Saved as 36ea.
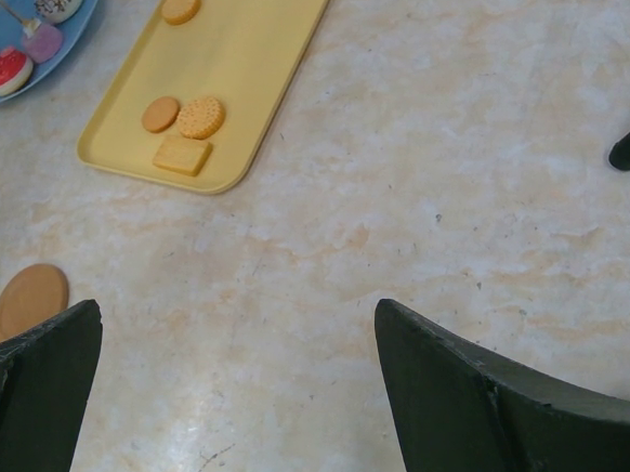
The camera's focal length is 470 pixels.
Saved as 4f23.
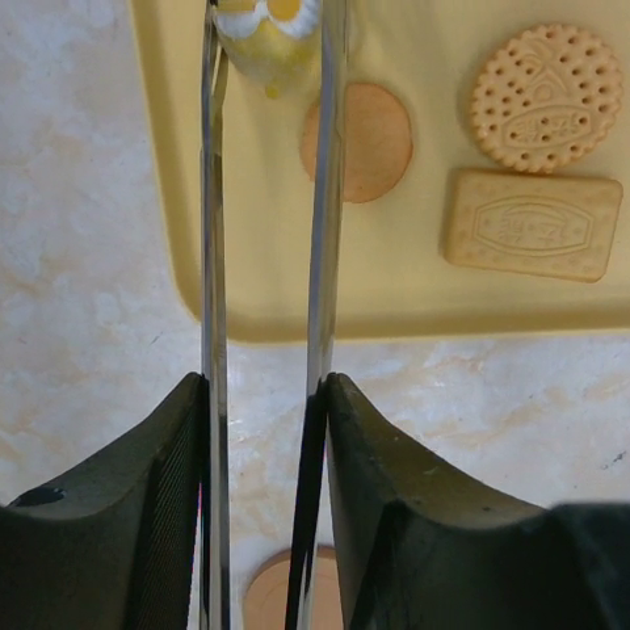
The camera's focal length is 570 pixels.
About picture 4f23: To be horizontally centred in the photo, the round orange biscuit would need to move left.
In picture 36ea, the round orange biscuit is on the left.
